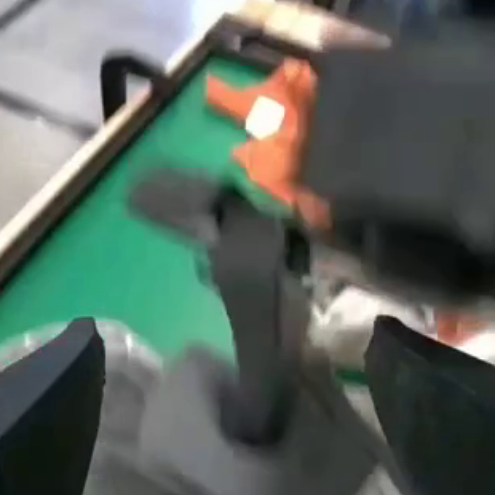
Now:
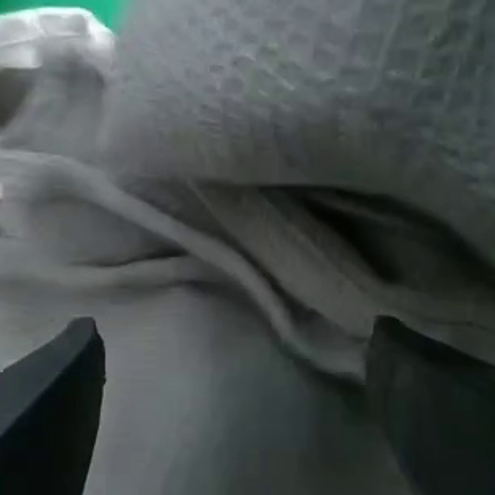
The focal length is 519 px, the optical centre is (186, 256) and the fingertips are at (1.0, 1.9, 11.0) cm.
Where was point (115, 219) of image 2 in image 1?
[146, 481]
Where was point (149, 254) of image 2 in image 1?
out of view
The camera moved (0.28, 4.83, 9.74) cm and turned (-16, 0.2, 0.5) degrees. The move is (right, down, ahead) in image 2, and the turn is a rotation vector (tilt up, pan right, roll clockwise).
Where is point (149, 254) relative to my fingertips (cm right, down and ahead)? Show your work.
Match in image 1: out of view, so can't triangulate
Depth by eye ≈ 16.2 cm
Right of the camera = (x - centre x) × depth / focal length = (149 - 186) × 16.2 / 519 = -1.2 cm
Down from the camera = (y - centre y) × depth / focal length = (254 - 256) × 16.2 / 519 = -0.1 cm
Offset = (right, down, depth) - fingertips = (-1.2, -0.1, 16.2) - (1.0, 1.9, 11.0) = (-2.2, -2.0, 5.2) cm
Between the fingers? no
